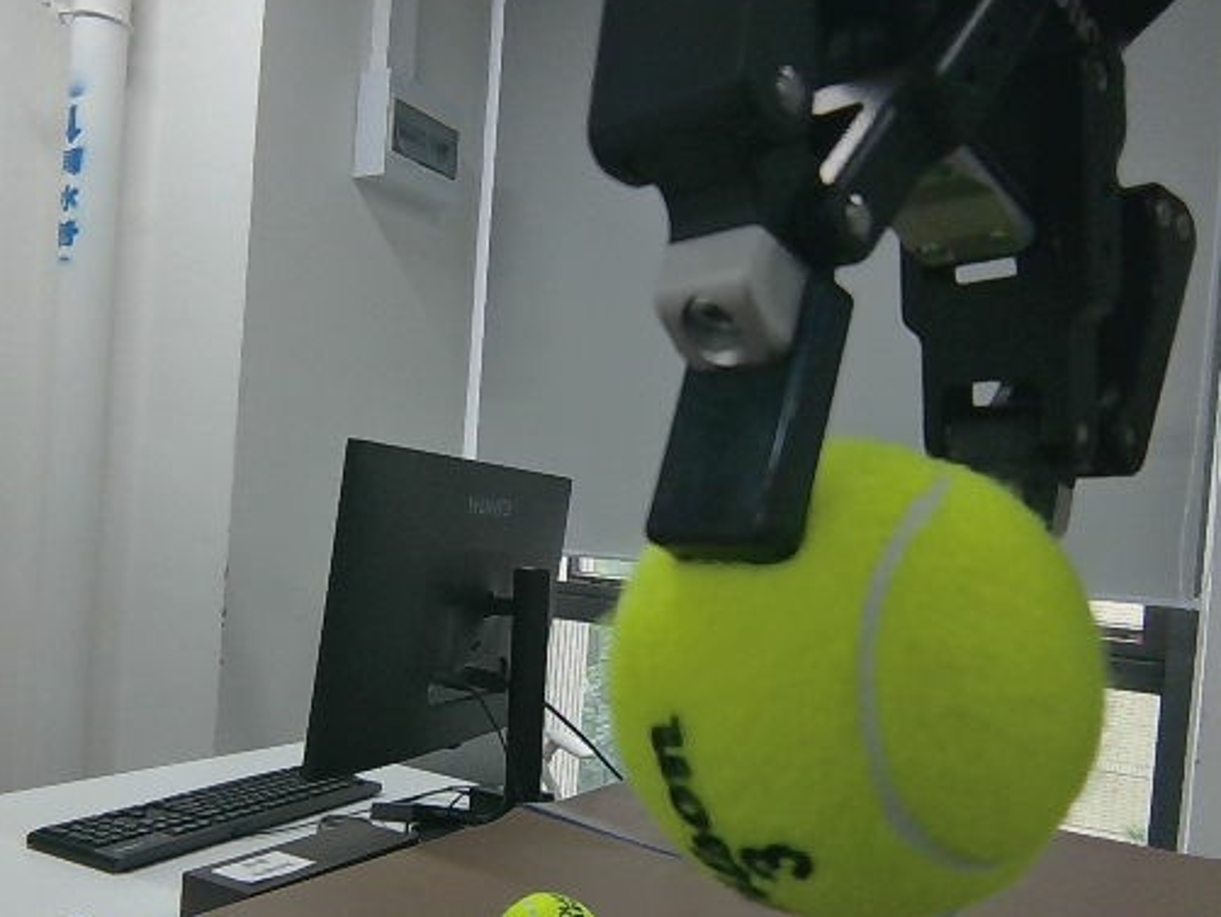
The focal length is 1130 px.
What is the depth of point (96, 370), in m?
2.432
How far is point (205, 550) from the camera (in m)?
2.370
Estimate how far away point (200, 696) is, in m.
2.369
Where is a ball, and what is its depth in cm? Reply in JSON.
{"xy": [859, 721], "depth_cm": 15.0}
